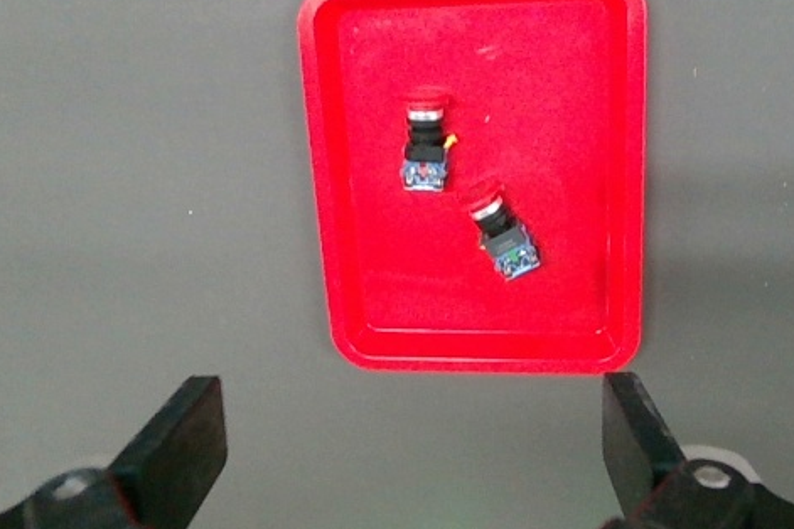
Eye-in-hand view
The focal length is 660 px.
How far left or right of the fingertips is the red tray seen at [536, 53]? Give it in millimetres. Format: JSON Positive means left.

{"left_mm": -73}

wrist camera vertical offset from the gripper's centerline to the red tray seen at [536, 53]
Give it in millimetres. Format: JSON Count down as positive.

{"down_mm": -124}

What's the camera depth reading for the red tray seen at [536, 53]? Give it in millimetres. Format: JSON

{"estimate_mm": 520}

